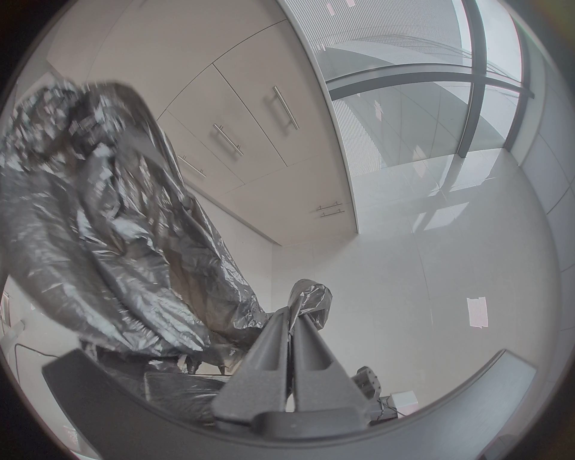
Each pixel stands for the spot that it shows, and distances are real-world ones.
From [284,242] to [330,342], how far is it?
0.858 m

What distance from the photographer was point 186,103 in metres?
0.345

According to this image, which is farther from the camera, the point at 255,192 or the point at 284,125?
the point at 255,192

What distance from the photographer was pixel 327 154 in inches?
21.65

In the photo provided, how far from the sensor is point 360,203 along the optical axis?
1239 mm

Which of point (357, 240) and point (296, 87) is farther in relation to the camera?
point (357, 240)

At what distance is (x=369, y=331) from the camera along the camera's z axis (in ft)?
2.745

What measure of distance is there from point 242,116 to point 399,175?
137.7 centimetres

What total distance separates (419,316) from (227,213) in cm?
145.2

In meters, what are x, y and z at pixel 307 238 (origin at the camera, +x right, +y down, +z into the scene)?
(0.169, 0.065, 1.272)

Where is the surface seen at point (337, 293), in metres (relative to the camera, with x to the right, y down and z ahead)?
(0.364, 0.455, 1.045)

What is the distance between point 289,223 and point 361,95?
91.9cm

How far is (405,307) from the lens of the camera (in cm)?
79.1

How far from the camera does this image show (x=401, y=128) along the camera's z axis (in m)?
0.792

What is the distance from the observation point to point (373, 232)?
1.097m

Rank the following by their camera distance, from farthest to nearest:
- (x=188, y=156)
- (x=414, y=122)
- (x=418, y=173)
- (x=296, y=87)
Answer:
1. (x=418, y=173)
2. (x=414, y=122)
3. (x=188, y=156)
4. (x=296, y=87)

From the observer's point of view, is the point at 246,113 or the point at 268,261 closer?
the point at 246,113

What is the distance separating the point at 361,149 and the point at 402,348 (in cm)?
141.4

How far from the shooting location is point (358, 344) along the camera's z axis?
82.8cm

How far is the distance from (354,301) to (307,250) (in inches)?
21.52

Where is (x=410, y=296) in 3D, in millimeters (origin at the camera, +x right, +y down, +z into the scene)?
(806, 431, 803)

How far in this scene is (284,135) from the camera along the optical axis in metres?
0.481

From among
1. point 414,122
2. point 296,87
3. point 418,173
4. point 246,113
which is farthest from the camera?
point 418,173
